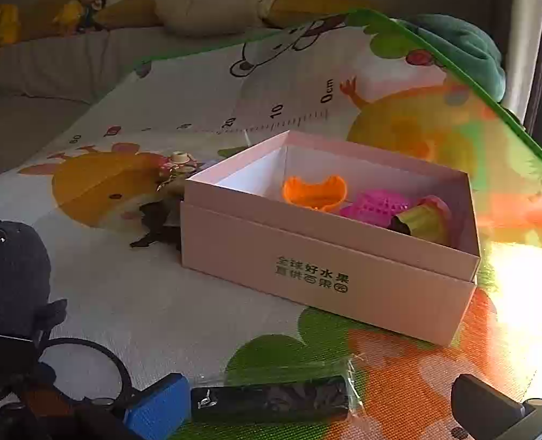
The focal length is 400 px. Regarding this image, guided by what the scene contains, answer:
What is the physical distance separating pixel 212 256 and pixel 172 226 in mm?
79

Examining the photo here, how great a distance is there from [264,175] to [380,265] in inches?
7.66

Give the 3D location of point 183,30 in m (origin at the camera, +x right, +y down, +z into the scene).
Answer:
(-0.299, -0.630, 1.208)

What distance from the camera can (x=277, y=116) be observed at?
2.200 feet

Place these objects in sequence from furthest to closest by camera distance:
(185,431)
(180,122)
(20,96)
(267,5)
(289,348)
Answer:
(20,96), (267,5), (180,122), (289,348), (185,431)

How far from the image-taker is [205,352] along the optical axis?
22.0 cm

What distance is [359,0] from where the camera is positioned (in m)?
1.130

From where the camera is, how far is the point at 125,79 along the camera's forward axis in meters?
0.932

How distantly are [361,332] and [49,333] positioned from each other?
0.661 feet

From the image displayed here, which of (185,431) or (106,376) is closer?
(185,431)

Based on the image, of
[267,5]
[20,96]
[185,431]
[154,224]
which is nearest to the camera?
[185,431]

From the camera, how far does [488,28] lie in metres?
0.856

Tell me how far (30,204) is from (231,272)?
256mm

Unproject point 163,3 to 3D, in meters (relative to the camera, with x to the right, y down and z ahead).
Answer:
(-0.373, -0.734, 1.180)

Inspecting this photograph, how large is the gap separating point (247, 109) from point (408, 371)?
61.0 cm

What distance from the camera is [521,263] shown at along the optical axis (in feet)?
1.084

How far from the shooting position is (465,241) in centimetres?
27.5

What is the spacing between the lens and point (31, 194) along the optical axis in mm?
392

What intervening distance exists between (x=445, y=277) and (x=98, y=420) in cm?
20.1

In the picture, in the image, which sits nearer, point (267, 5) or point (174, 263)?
point (174, 263)

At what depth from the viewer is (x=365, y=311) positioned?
24.7 centimetres

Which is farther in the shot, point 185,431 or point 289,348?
point 289,348

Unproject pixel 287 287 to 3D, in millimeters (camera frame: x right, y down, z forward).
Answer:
(11, 45, 264)
